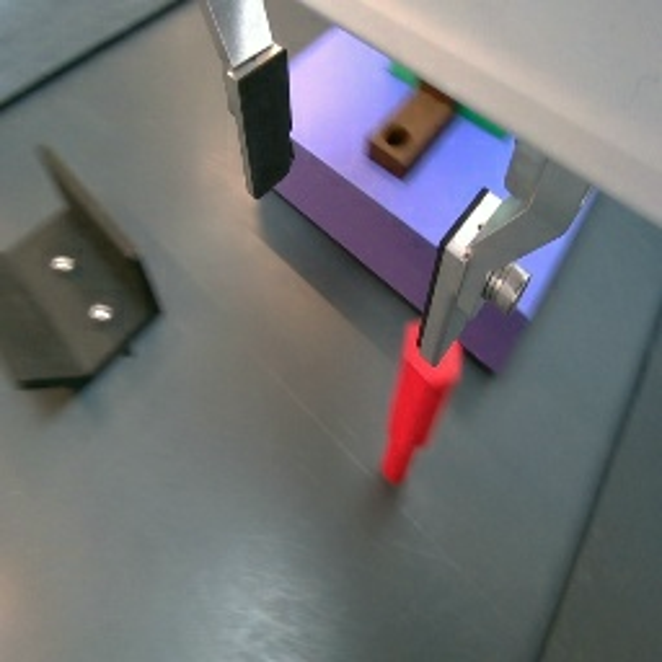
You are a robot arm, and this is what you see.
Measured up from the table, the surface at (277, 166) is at twelve centimetres.
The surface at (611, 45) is twenty-one centimetres above the table.
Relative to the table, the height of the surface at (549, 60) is twenty centimetres.
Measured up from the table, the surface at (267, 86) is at fifteen centimetres.
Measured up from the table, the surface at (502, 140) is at five centimetres.
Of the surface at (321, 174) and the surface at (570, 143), the surface at (321, 174) is lower.
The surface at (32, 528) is zero centimetres above the table.
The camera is twenty-three centimetres above the table.
